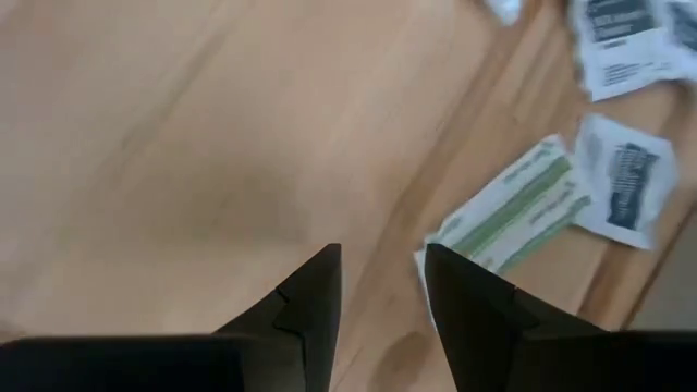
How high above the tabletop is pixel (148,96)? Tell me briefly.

It's 0.0 in up.

